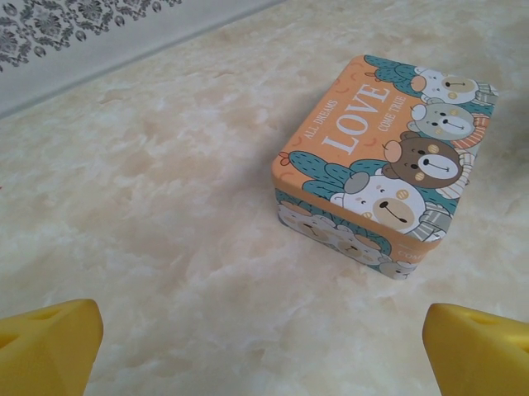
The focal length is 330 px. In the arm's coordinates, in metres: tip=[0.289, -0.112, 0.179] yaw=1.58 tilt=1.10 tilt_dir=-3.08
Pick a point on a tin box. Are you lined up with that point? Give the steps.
Tin box: pixel (372, 173)
Going straight down, the gripper lands at: (282, 390)
Gap right in the image ≈ 0.071 m
Gap up in the image ≈ 0.128 m
Image right, in the arm's axes = (cos(yaw), sin(yaw)) = (cos(1.58), sin(1.58)) = (-0.009, 1.000)
Image up, in the arm's axes = (-sin(yaw), cos(yaw)) = (-1.000, -0.009)
Move = gap right · image right + gap up · image up = 0.071 · (-0.009, 1.000) + 0.128 · (-1.000, -0.009) = (-0.129, 0.070) m
Goal = tip + move = (0.289, -0.112) + (-0.129, 0.070) = (0.160, -0.042) m
Distance to move = √((-0.129)² + 0.070²) = 0.147 m
Lined up (within 0.02 m)? 0.147 ≥ 0.02, so no
